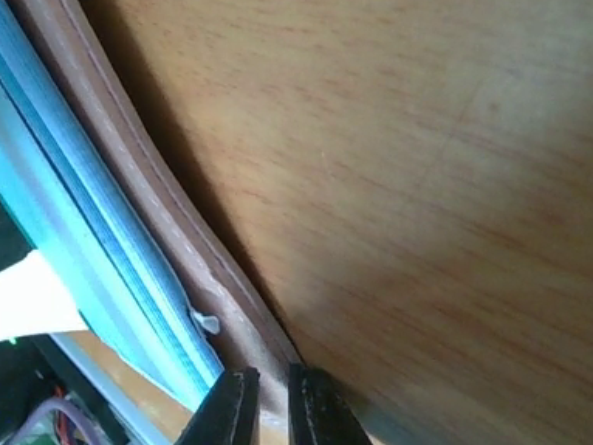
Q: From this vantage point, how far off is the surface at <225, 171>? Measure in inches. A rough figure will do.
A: 3in
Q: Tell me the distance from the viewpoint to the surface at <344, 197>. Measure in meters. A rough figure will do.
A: 0.06m
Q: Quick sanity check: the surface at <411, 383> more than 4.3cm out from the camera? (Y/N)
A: Y
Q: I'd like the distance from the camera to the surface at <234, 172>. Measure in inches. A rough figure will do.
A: 3in
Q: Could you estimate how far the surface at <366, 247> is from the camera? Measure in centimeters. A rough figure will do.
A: 6cm
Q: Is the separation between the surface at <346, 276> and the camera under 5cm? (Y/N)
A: N
